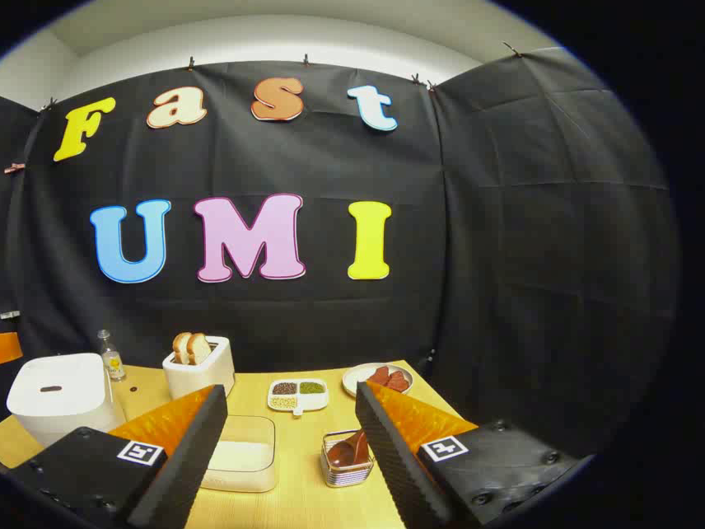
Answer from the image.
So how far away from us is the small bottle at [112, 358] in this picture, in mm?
472 millimetres
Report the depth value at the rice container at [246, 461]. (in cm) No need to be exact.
34 centimetres
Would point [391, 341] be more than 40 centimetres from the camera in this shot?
yep
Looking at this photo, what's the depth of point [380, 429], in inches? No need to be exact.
4 inches
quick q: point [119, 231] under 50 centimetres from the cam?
nope
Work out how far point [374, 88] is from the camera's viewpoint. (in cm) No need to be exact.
98 centimetres
